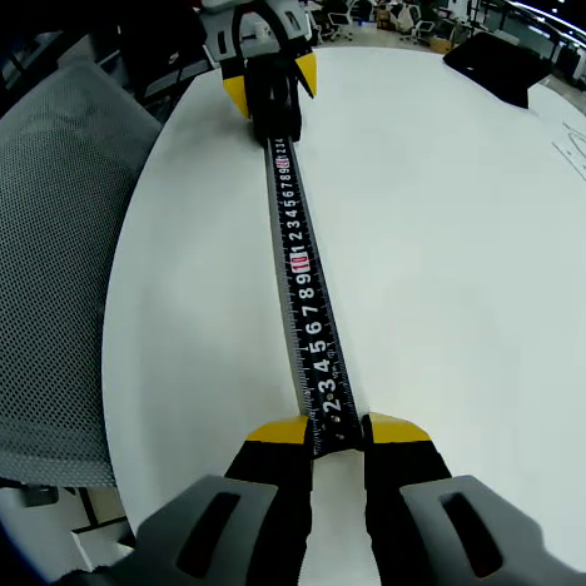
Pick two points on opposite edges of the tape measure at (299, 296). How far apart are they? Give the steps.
Physical size ≈ 2.7 cm
Endpoints: (280, 301), (327, 290)
Size in the image = √((327 − 280)² + (301 − 290)²) = 48 px
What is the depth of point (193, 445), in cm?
11.7
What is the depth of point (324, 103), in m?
0.263
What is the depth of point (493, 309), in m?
0.148
